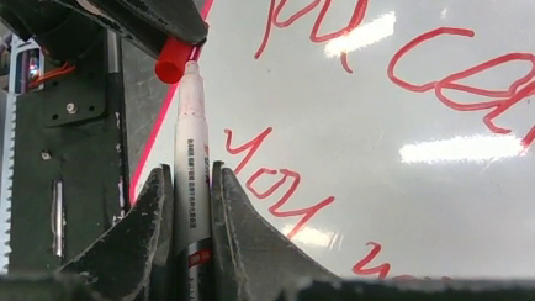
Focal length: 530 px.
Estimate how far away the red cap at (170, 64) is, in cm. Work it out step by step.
Actual size ≈ 1.7 cm
Endpoints: (164, 82), (180, 40)
Apparent size = √((180 − 164)² + (82 − 40)²) = 45 px
Depth = focal length × actual size ÷ apparent size = 530 × 1.7 ÷ 45 = 20.0 cm
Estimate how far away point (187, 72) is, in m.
0.18
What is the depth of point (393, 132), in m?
0.31
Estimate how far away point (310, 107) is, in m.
0.34
